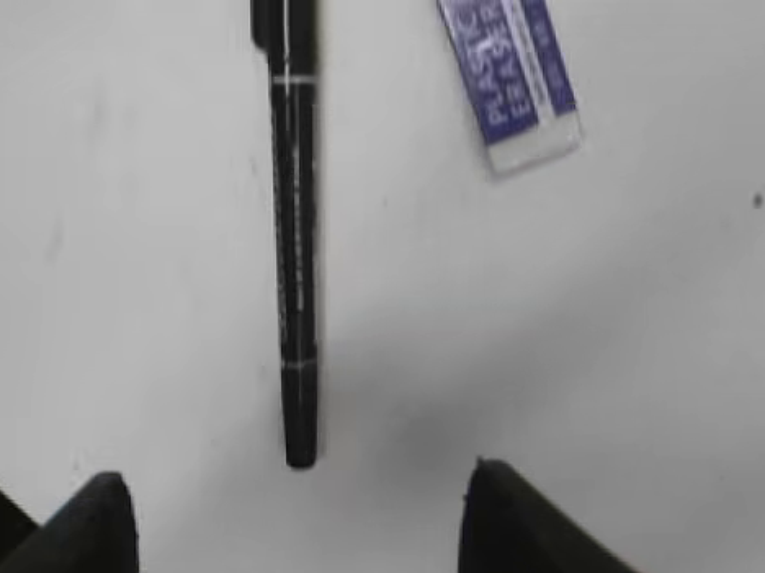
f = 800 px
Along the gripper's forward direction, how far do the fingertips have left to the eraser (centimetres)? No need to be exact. 7
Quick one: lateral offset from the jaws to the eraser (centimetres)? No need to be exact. right by 4
